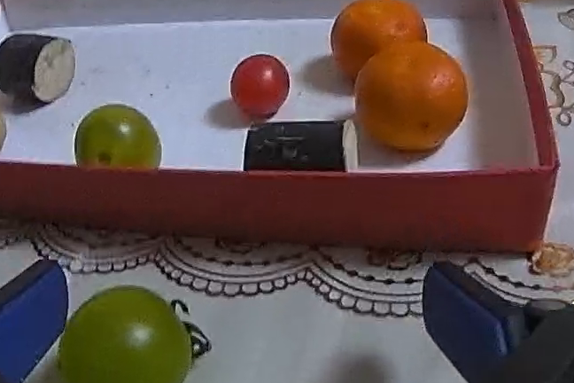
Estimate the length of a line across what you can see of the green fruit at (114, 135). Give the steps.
Physical size ≈ 3.1 cm
Endpoints: (75, 134), (158, 137)
Size in the image = √((158 − 75)² + (137 − 134)²) = 83 px
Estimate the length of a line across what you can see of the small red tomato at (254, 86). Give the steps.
Physical size ≈ 2.5 cm
Endpoints: (230, 86), (289, 86)
Size in the image = 289 − 230 = 59 px
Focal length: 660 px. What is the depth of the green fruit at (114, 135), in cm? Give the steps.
Distance = focal length × physical size ÷ size in the image = 660 × 3.1 ÷ 83 = 24.7 cm
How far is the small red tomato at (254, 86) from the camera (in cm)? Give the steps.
Distance = focal length × physical size ÷ size in the image = 660 × 2.5 ÷ 59 = 28.0 cm
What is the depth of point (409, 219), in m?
0.194
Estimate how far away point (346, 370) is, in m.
0.168
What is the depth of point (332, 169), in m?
0.201
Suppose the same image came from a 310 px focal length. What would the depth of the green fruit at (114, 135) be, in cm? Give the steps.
Distance = focal length × physical size ÷ size in the image = 310 × 3.1 ÷ 83 = 11.6 cm
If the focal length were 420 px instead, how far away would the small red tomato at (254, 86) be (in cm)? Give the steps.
Distance = focal length × physical size ÷ size in the image = 420 × 2.5 ÷ 59 = 17.8 cm
